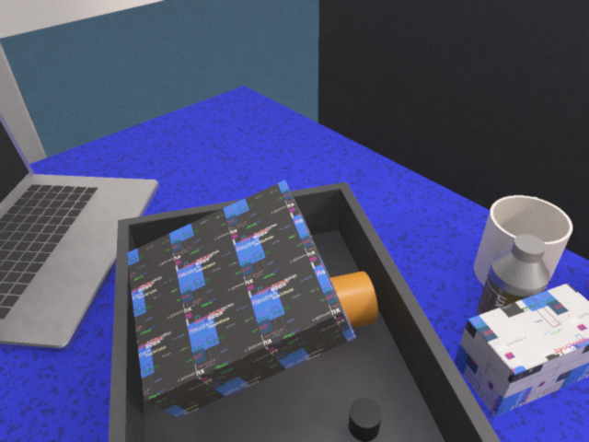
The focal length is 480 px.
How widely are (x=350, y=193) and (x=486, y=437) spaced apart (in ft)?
1.103

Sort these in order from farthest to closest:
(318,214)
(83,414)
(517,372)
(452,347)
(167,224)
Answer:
1. (318,214)
2. (167,224)
3. (452,347)
4. (83,414)
5. (517,372)

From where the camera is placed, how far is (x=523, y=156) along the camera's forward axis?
0.906 meters

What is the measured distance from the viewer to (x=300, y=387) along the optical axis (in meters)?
0.501

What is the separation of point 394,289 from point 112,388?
28.9 centimetres

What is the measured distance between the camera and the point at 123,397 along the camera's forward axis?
41.7 centimetres

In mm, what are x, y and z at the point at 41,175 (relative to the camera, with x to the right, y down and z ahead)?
(-417, -75, 800)

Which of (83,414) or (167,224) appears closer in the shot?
(83,414)

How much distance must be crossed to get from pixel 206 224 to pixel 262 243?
0.071 metres

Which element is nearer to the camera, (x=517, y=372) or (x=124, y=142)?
(x=517, y=372)

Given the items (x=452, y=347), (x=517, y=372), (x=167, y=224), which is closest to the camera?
(x=517, y=372)

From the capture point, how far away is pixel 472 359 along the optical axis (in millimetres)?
486

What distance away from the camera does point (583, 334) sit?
0.457m

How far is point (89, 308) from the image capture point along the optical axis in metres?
0.585

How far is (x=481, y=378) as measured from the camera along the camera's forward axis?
0.478 meters

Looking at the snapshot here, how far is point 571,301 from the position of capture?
489 millimetres

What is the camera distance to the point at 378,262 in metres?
0.548

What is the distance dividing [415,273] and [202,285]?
29.8 centimetres

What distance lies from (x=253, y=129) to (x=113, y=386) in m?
0.602

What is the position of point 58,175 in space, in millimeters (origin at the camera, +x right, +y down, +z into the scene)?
(-389, -75, 799)

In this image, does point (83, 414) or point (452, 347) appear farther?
point (452, 347)

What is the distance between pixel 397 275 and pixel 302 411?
0.170m

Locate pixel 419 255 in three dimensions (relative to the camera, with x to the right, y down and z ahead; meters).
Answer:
(0.168, 0.046, 0.652)
